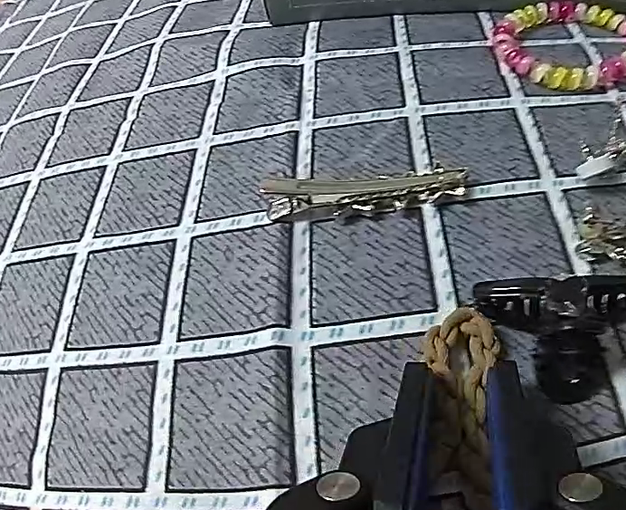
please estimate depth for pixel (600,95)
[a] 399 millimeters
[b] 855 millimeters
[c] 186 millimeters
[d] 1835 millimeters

[c] 186 millimeters

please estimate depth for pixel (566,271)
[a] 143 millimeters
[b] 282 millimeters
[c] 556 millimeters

[a] 143 millimeters

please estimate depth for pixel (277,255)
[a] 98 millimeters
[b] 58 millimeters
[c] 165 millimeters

[c] 165 millimeters

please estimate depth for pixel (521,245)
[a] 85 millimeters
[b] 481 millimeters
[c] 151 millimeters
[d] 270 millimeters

[c] 151 millimeters

